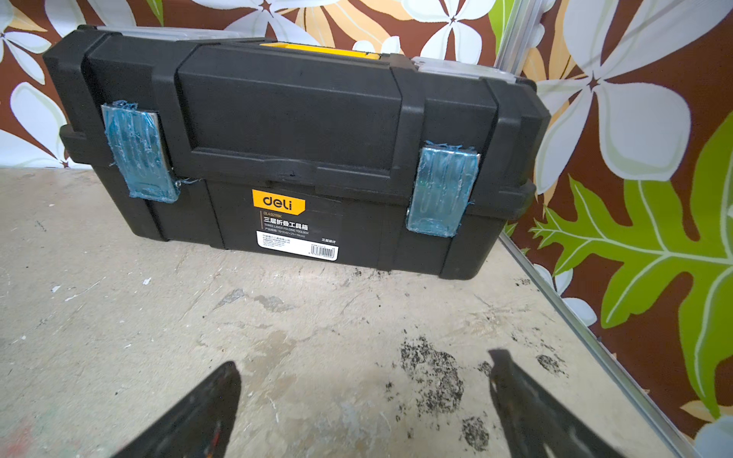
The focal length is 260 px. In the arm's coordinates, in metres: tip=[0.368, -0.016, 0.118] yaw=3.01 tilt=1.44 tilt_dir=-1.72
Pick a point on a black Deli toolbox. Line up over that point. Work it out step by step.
Black Deli toolbox: at (298, 159)
Where the gripper would land: below the image
Offset right in the image: about -0.059 m
Offset up in the image: about 0.161 m
Image right, in the arm's axes = (cos(yaw), sin(yaw)) = (cos(3.01), sin(3.01)) = (-0.991, 0.131)
Image up, in the arm's axes = (-sin(yaw), cos(yaw)) = (-0.131, -0.991)
Move = offset right * image right + offset up * image up = -0.059 * (-0.991, 0.131) + 0.161 * (-0.131, -0.991) = (0.037, -0.167) m
Target = tip + move = (0.368, -0.016) + (0.037, -0.167) = (0.405, -0.183) m
Length of the move = sqrt(0.037^2 + (-0.167)^2) = 0.171 m
Already lined up (within 0.02 m)? 0.171 >= 0.02, so no
